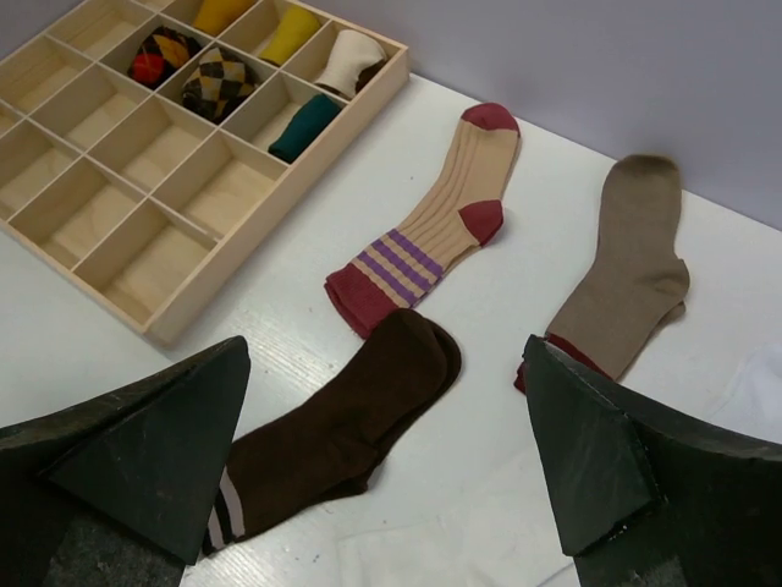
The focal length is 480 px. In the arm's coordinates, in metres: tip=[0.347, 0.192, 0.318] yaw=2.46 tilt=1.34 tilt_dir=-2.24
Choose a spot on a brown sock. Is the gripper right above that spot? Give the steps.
Brown sock: at (315, 455)
Where the gripper would land: (420, 468)
Offset right in the picture ≈ -0.090 m
Offset up in the picture ≈ 0.009 m
Picture right, in the arm's axes = (cos(yaw), sin(yaw)) = (cos(2.46), sin(2.46)) = (-0.777, 0.630)
Picture up, in the arm's axes = (-sin(yaw), cos(yaw)) = (-0.630, -0.777)
Move = offset right * picture right + offset up * picture up = -0.090 * (-0.777, 0.630) + 0.009 * (-0.630, -0.777) = (0.064, -0.064) m
Target = tip + move = (0.347, 0.192) + (0.064, -0.064) = (0.411, 0.128) m
Distance to move = sqrt(0.064^2 + (-0.064)^2) = 0.091 m
Lined up (within 0.02 m)? 0.091 >= 0.02, so no
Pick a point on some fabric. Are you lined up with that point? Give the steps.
Fabric: at (457, 217)
Where the gripper would land: (420, 468)
Offset right in the picture ≈ 0.045 m
Offset up in the picture ≈ 0.253 m
Picture right, in the arm's axes = (cos(yaw), sin(yaw)) = (cos(2.46), sin(2.46)) = (-0.777, 0.630)
Picture up, in the arm's axes = (-sin(yaw), cos(yaw)) = (-0.630, -0.777)
Move = offset right * picture right + offset up * picture up = 0.045 * (-0.777, 0.630) + 0.253 * (-0.630, -0.777) = (-0.194, -0.168) m
Target = tip + move = (0.347, 0.192) + (-0.194, -0.168) = (0.153, 0.024) m
Distance to move = sqrt((-0.194)^2 + (-0.168)^2) = 0.257 m
Lined up (within 0.02 m)? 0.257 >= 0.02, so no
